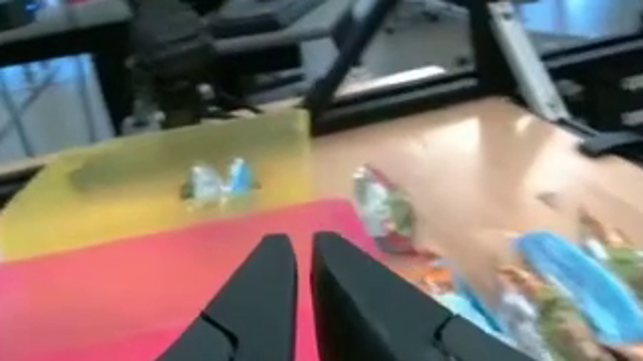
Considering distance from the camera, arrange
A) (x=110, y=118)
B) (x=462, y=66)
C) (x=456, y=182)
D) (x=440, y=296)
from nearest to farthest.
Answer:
(x=440, y=296) < (x=456, y=182) < (x=462, y=66) < (x=110, y=118)

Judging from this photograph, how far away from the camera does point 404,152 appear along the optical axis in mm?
660

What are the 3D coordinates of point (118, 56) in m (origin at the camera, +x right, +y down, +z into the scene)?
(-0.342, -0.209, 1.049)

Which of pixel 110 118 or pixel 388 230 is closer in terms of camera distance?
pixel 388 230

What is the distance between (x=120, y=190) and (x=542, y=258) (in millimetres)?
407

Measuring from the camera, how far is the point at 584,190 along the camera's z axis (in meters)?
0.532

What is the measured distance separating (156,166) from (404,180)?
0.245 metres

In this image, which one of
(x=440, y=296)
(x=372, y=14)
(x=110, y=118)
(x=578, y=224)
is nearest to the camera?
(x=440, y=296)

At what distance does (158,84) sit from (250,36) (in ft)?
1.056

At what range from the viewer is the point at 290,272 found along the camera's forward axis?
9.1 cm

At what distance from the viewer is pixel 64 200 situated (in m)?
0.606

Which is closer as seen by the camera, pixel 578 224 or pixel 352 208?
pixel 352 208

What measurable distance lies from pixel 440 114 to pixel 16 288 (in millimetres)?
499

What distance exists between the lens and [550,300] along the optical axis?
0.371 metres

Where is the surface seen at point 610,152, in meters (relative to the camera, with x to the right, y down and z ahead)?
(0.242, -0.025, 0.582)

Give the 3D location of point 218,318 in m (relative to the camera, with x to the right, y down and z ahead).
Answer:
(-0.012, 0.016, 0.074)

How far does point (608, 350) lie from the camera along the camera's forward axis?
345 millimetres

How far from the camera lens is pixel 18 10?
1.101 meters

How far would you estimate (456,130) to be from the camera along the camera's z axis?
0.696 m

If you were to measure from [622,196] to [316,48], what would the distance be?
1.971 ft

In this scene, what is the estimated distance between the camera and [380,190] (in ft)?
1.791

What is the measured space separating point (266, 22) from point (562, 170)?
1.925 ft

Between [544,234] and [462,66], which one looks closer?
[544,234]
